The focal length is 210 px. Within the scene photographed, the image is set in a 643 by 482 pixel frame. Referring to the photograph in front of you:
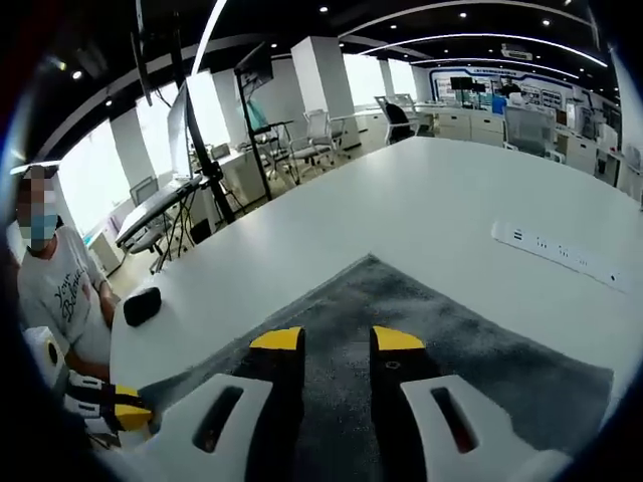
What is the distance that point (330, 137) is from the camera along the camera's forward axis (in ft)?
9.18

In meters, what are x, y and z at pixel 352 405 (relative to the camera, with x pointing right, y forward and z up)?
(0.015, 0.122, -0.128)

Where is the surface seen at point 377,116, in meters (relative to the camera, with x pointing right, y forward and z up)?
(0.677, 2.804, 1.783)

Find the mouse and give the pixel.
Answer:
(141, 304)

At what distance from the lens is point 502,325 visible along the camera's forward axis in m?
0.14

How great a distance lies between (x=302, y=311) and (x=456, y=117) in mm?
2620

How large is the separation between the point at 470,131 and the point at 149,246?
145.74 inches

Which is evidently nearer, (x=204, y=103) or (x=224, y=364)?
(x=224, y=364)

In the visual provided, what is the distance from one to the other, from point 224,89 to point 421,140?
4.48 m

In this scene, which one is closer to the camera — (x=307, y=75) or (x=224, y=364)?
(x=224, y=364)

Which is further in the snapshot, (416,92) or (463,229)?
(416,92)

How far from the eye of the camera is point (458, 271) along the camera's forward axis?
0.20 meters

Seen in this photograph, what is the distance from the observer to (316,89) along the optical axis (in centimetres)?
342.4

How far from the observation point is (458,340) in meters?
0.14

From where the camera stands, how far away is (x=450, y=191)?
0.35 meters

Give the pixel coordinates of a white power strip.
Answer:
[563,257]

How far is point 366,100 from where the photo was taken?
4.47 metres

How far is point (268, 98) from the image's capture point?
369.3cm

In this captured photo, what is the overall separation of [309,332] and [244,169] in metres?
2.76

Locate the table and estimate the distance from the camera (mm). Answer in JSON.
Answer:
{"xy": [422, 212], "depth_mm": 317}

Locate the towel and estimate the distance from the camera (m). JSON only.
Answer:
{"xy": [442, 342], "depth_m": 0.146}

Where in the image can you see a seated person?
[60, 291]
